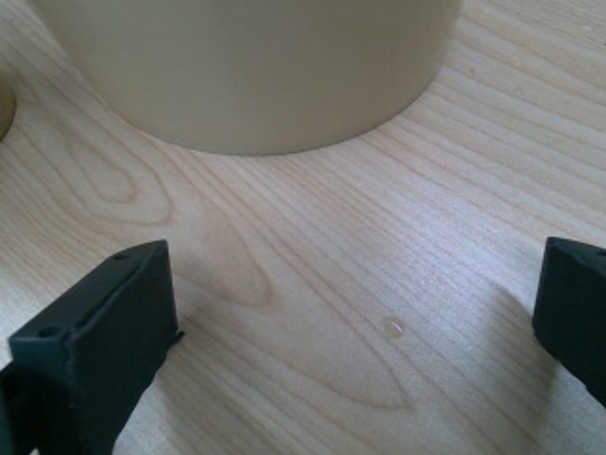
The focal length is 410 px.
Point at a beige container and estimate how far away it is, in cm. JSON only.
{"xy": [241, 76], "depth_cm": 9.6}
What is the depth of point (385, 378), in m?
0.09
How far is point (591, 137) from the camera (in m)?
0.13
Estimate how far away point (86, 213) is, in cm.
11.5
